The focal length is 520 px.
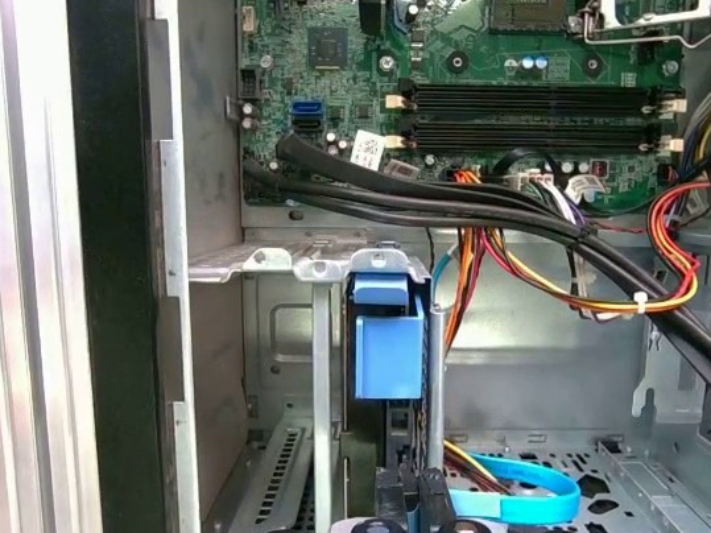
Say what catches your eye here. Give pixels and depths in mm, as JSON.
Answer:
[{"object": "disk", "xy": [388, 346], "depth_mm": 164}]

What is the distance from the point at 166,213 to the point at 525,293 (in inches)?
9.24

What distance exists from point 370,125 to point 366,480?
191 millimetres

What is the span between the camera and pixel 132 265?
0.479 feet

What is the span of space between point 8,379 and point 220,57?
246 millimetres

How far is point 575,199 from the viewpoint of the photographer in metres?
0.279

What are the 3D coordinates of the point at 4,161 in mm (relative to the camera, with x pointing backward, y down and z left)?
(-320, -63, 210)

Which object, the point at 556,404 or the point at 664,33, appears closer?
the point at 664,33

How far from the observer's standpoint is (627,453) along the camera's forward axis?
1.038 feet

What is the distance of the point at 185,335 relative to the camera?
0.156 metres

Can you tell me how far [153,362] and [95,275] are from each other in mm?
29

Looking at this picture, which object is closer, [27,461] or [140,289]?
[140,289]

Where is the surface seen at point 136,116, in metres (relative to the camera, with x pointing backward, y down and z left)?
(-0.141, -0.040, 0.058)

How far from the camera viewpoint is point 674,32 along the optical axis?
27.0 cm

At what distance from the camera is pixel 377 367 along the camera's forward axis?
16.5 cm

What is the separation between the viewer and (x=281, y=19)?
287mm

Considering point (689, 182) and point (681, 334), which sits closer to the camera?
point (681, 334)

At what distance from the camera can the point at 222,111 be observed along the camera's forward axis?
263mm
